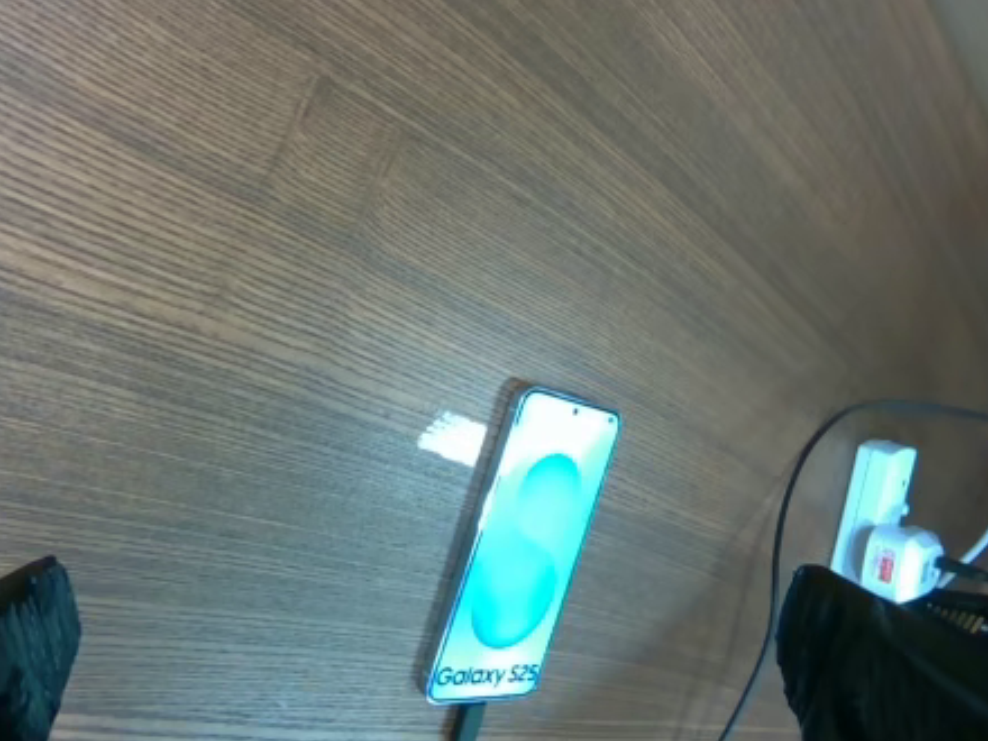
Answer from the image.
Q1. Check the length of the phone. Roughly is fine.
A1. 15cm

